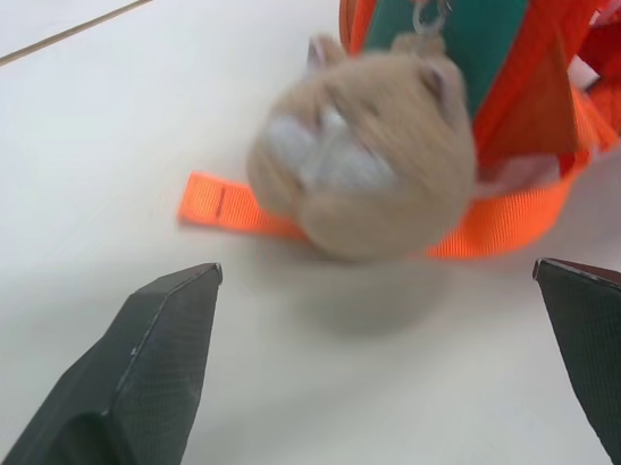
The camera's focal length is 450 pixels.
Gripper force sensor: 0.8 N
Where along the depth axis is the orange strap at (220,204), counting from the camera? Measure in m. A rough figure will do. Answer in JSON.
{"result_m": 0.19}
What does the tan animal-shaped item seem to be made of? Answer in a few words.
Soft plush fabric
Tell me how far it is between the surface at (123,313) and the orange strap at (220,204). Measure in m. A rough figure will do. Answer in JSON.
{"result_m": 0.12}
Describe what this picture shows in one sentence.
A blurry tan plush toy with small ears hangs by a metal ring next to an orange and green bag with an orange strap on a white surface, with dark gripper fingers at both sides.
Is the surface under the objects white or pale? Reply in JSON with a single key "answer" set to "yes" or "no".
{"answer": "yes"}
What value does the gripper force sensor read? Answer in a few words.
0.8 N
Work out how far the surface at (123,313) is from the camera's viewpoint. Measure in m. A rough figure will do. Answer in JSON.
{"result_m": 0.07}
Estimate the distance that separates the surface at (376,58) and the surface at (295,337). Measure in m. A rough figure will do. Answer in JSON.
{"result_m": 0.09}
